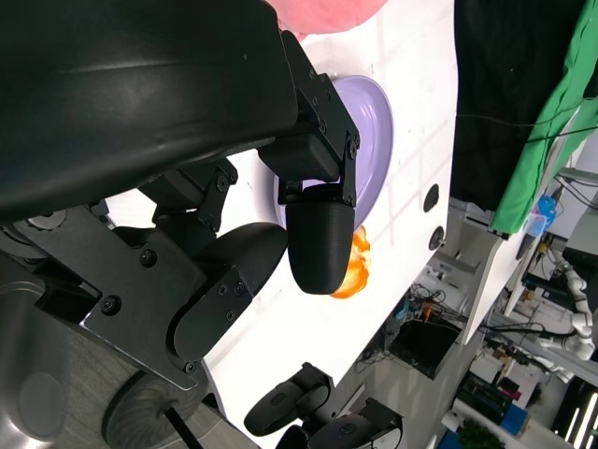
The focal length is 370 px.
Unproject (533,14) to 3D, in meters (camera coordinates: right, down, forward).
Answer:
(0.442, -0.406, 0.708)

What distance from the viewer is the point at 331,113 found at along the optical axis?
0.413 feet

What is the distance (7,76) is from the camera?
44 mm

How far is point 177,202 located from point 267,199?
247mm

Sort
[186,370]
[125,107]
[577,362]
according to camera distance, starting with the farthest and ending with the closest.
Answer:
[577,362] > [186,370] > [125,107]

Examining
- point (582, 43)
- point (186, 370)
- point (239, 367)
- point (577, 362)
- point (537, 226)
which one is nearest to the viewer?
point (186, 370)

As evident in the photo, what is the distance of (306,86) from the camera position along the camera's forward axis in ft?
0.367

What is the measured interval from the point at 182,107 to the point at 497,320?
8.397 feet

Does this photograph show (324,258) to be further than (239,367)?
No

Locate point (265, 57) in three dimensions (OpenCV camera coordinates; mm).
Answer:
(-8, -36, 80)

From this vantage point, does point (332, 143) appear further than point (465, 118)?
No

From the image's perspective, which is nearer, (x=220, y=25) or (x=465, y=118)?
(x=220, y=25)

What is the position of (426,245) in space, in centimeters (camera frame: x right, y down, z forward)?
(26.1, 4.5, 78.9)

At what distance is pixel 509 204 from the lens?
924 mm

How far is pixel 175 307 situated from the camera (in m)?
0.091

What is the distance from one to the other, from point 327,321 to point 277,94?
0.521 metres

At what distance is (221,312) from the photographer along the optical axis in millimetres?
100

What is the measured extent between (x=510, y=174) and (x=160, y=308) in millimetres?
972

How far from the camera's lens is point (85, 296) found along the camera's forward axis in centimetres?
7.6

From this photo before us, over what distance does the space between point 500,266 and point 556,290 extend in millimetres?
1124

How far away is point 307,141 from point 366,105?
1.080 feet

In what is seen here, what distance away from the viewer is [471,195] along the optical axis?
0.975 meters

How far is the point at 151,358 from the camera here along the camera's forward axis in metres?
0.086
